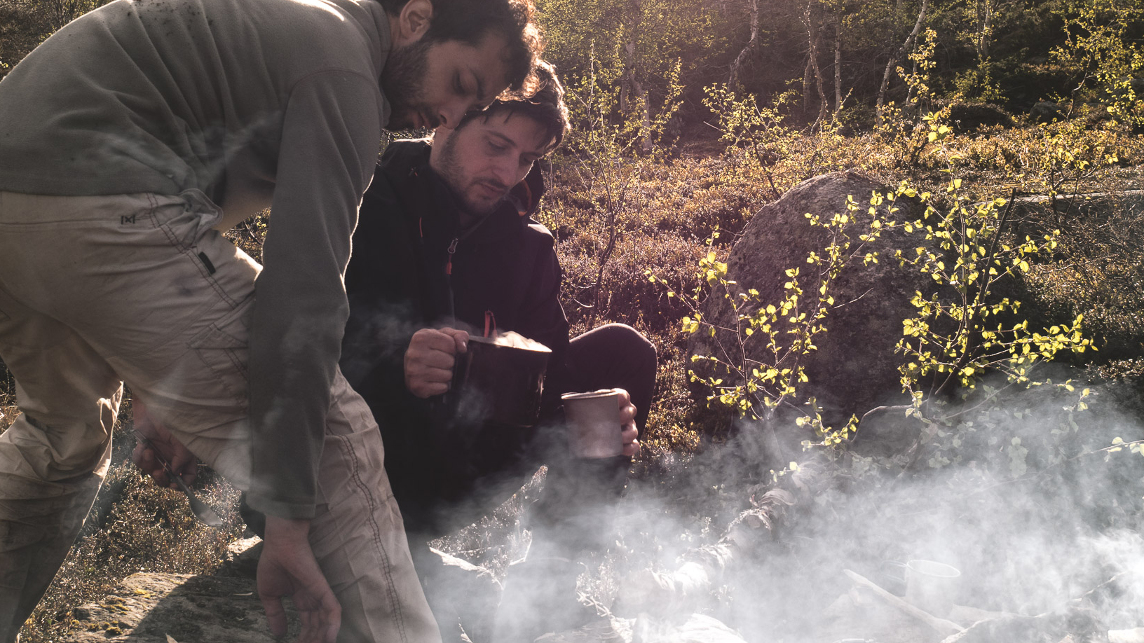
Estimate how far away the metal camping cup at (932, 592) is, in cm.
265.0
